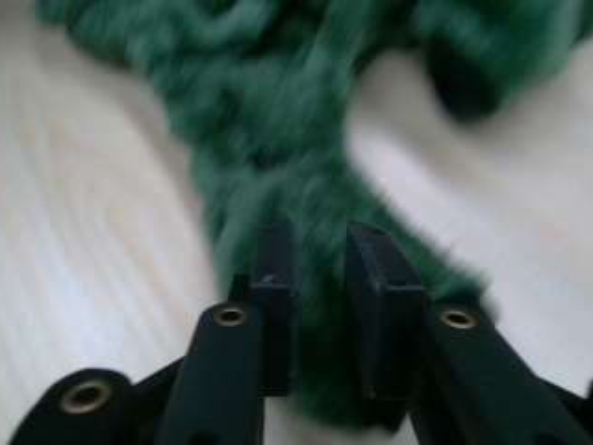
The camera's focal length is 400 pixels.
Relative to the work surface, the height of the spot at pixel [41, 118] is 0.0 cm.
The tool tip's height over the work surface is 2.8 cm.
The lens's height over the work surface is 13.1 cm.
